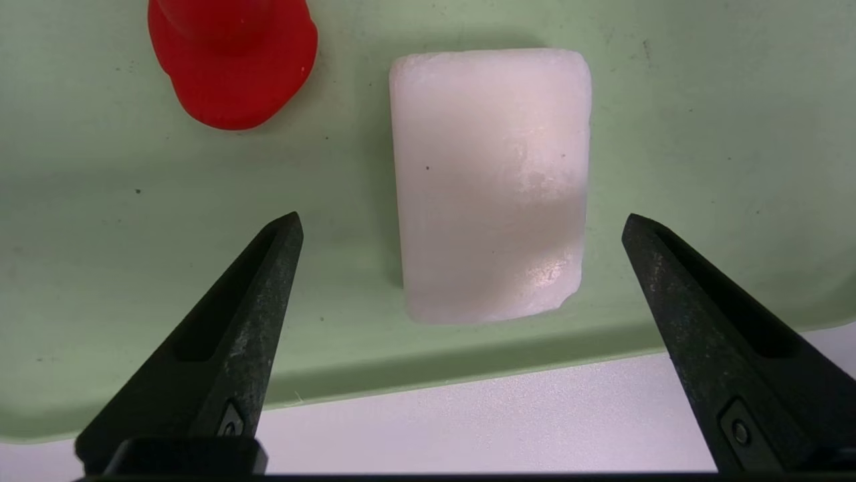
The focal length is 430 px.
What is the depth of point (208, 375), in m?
0.071
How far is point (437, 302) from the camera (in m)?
0.140
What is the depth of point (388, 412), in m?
0.186
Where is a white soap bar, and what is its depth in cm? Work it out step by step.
Location: (489, 181)
Edges: (488, 50), (502, 321)
Size in pixels = √((502 - 488)² + (321 - 50)²) = 271 px
Real size ≈ 8.4 cm
Depth = focal length · real size / size in pixels = 430 · 8.4 / 271 = 13.3 cm
